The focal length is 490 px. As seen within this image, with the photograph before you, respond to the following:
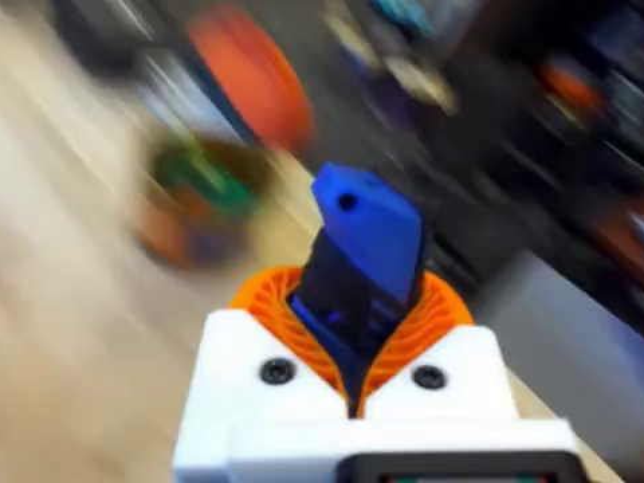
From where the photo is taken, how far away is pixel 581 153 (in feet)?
6.39

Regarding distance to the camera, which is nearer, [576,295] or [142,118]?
[142,118]

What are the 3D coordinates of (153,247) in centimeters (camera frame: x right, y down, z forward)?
(-16.3, 0.6, 48.6)

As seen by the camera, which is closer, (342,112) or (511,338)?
(511,338)

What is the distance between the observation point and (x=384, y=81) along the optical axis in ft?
9.59

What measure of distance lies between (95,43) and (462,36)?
2588mm

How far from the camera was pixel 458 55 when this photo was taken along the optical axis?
111.25 inches

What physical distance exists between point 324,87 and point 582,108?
140.5 centimetres

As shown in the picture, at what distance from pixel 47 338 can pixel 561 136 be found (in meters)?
2.08

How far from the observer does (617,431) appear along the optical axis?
53.48 inches

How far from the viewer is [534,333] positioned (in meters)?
1.39

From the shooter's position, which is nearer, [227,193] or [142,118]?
[227,193]

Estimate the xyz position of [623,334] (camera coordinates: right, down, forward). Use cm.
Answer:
(81.6, 25.3, 129.5)

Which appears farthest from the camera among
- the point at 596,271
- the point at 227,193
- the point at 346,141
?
the point at 346,141

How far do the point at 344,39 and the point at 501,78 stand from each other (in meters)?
1.85

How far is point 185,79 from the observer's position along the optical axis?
2.222 feet

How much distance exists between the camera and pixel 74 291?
1.409 ft

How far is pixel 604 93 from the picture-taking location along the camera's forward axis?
2.30 m

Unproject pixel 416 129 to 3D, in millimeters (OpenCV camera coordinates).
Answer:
(555, -658, 2848)

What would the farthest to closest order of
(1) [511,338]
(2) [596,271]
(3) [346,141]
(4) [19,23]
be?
(3) [346,141] > (1) [511,338] > (2) [596,271] > (4) [19,23]

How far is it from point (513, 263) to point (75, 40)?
1.30 m

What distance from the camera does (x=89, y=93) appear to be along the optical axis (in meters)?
0.63

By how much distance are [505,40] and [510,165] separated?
114.0 centimetres
